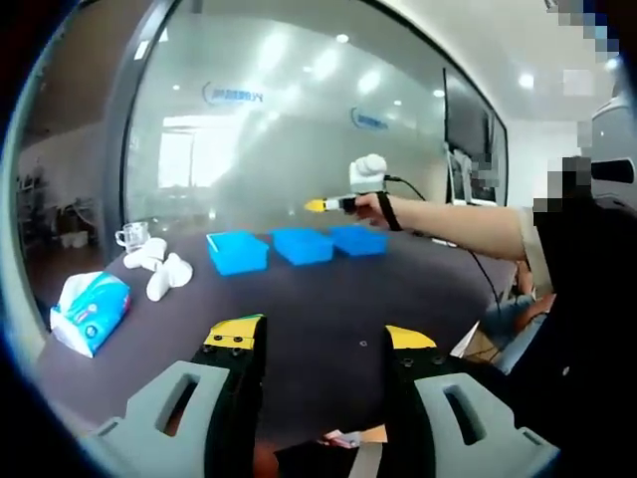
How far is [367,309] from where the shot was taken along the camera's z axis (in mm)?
318

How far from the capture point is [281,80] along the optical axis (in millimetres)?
674

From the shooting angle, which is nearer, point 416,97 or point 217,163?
point 217,163

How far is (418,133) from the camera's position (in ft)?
3.595

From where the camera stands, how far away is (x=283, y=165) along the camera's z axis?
773mm

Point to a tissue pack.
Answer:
(90, 311)

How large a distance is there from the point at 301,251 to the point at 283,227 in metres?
0.363

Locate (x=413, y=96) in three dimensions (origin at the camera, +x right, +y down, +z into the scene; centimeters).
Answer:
(54.6, -83.5, 102.1)

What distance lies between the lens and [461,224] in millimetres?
307

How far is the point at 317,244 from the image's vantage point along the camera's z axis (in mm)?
506

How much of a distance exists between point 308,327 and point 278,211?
0.599m

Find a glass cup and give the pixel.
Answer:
(131,236)

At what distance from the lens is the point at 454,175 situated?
2.702 ft

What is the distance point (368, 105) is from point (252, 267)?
2.996ft

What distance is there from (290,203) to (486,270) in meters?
0.729

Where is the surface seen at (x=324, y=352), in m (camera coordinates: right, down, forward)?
(0.000, 0.141, 0.220)

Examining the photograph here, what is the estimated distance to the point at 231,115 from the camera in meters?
0.631

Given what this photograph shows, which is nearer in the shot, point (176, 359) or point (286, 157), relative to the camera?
point (176, 359)
